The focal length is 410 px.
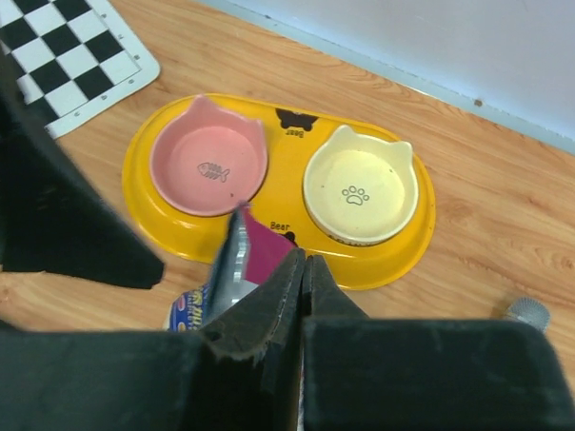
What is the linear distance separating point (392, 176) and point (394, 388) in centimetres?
46.5

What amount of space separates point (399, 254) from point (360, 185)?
0.091m

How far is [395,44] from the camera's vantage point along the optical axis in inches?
20.81

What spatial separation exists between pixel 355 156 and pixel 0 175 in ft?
1.279

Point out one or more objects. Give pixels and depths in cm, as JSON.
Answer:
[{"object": "yellow feeder", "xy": [287, 189], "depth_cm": 45.3}, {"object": "cream bowl", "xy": [359, 185], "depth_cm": 47.1}, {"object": "pink bowl", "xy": [208, 166], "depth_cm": 48.3}]

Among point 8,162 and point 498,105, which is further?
point 498,105

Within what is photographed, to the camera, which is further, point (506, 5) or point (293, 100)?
point (293, 100)

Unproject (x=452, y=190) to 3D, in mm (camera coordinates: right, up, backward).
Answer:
(212, 32, -507)

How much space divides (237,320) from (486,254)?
47.8 centimetres

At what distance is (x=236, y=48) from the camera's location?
1.783ft

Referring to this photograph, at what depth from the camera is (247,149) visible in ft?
1.600

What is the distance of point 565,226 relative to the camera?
500mm

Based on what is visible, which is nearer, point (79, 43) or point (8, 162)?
point (8, 162)

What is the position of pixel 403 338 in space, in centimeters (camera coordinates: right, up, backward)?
(1.0, -1.0, -3.3)

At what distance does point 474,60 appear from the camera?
499 mm

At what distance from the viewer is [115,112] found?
514mm

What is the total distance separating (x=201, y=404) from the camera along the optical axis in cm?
4.2

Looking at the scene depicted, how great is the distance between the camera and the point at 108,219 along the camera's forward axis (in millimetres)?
153
